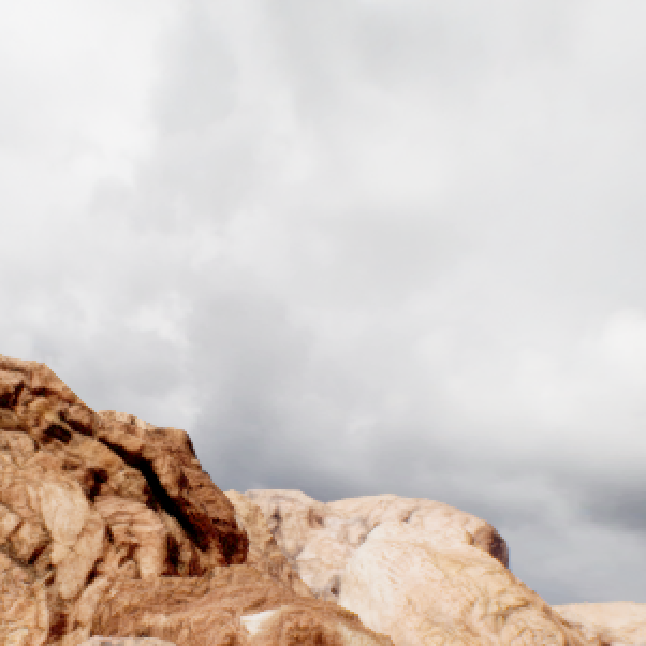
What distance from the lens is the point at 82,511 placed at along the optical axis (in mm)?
38201

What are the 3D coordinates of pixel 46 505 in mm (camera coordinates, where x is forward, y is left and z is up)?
(37038, 16189, -10834)

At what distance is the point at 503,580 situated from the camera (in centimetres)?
3731

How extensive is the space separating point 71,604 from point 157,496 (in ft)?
44.7

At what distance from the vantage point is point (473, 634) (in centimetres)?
3480

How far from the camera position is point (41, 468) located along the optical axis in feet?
127

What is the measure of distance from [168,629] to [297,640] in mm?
6466

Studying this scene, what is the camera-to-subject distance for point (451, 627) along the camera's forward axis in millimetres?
35384

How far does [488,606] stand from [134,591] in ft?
61.6

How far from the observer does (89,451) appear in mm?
44880

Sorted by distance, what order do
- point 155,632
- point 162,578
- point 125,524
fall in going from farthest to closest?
point 125,524 > point 162,578 > point 155,632

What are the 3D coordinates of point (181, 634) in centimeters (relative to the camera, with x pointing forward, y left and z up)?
(2925, 640, -1442)

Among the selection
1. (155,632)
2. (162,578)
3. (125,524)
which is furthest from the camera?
(125,524)

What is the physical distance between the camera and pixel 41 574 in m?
34.0

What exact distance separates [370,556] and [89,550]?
16.7 metres

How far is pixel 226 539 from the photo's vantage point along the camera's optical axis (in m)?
52.1

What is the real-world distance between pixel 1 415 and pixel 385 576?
2608cm

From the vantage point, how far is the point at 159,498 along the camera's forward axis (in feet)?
157

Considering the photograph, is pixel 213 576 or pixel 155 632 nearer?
pixel 155 632

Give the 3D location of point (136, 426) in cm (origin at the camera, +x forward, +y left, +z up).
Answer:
(5639, 1602, -909)

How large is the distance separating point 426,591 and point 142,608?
1564 cm
